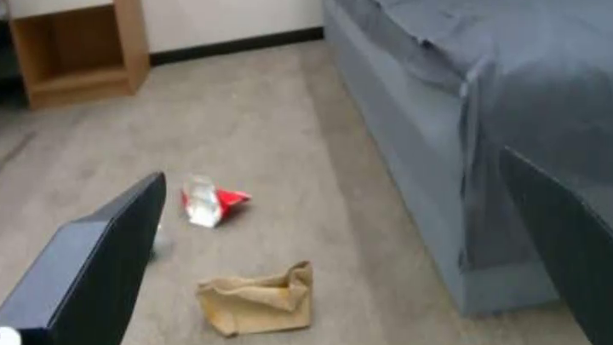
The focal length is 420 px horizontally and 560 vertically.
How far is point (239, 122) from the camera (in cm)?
132.5
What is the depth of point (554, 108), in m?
0.479
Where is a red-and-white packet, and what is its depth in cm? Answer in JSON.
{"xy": [210, 202], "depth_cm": 89.4}
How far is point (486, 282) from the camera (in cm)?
57.5
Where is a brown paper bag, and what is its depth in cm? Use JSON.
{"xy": [258, 299], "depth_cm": 64.3}
